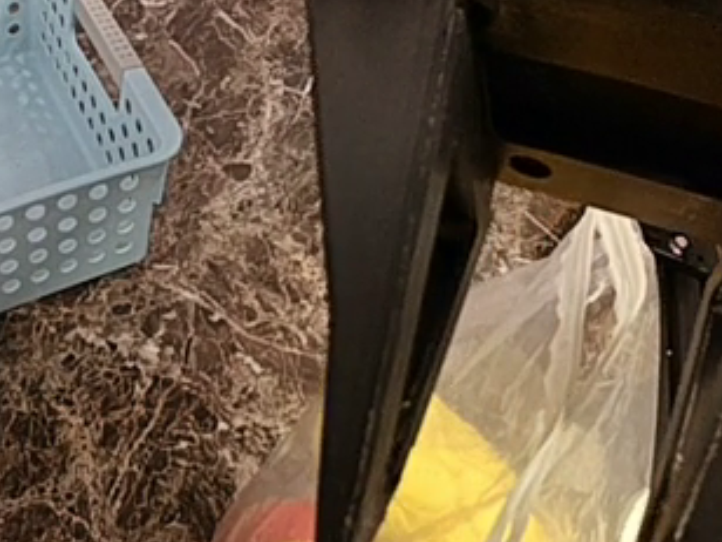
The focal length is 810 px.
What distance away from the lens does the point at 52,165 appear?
16.92 inches

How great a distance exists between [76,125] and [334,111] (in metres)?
0.391

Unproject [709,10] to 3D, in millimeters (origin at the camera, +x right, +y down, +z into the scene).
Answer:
(40, -32, 86)

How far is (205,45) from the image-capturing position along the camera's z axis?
53.1cm

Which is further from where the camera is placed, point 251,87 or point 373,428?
point 251,87

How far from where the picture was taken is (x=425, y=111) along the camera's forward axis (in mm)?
94

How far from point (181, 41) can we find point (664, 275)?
358mm

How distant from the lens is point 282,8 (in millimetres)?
580

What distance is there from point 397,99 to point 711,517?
0.063m

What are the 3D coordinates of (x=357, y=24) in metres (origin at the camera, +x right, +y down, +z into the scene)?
(-0.001, -0.030, 0.097)

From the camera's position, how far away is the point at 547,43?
0.103 m

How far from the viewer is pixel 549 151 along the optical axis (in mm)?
133

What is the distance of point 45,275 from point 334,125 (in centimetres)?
30.2

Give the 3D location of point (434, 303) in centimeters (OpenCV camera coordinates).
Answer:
(1.2, 0.5, 12.7)

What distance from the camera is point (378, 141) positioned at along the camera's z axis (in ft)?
0.316

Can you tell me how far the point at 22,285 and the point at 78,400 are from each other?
0.061m

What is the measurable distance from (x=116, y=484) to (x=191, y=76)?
0.280m

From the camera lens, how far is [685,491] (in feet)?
0.288

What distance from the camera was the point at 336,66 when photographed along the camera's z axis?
9.8cm
